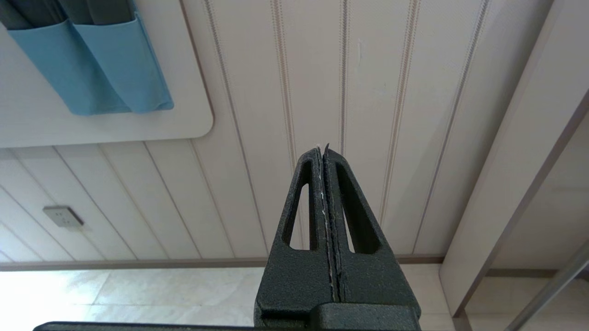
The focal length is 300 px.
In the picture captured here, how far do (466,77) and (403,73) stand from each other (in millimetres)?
139

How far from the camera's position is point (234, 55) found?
24.44 inches

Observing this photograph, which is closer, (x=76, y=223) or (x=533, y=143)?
(x=533, y=143)

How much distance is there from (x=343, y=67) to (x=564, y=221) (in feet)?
2.50

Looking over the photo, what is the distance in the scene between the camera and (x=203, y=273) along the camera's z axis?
1.09m

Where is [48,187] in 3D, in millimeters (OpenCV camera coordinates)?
(-729, 48, 876)

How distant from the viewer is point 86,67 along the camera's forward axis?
586 millimetres

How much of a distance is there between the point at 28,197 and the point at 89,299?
16.52 inches

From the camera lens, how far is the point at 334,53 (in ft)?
2.01

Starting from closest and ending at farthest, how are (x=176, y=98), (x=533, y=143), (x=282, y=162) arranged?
1. (x=533, y=143)
2. (x=176, y=98)
3. (x=282, y=162)

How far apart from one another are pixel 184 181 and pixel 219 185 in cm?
9.7

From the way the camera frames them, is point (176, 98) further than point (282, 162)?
No

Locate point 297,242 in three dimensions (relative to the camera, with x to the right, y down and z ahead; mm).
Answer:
(9, 238, 1005)

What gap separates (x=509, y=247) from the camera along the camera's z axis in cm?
91.4

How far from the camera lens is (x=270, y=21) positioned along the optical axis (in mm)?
576

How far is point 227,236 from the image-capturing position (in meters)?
1.01

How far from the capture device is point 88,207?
3.037ft

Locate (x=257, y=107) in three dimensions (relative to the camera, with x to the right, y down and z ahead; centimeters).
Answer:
(-8.7, -14.8, 69.8)

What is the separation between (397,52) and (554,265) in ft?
3.01

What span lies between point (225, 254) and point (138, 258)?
1.086 ft

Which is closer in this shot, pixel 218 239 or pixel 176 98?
pixel 176 98

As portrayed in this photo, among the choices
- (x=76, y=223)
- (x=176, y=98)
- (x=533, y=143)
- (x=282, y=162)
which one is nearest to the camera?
(x=533, y=143)

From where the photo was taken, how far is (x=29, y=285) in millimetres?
1145
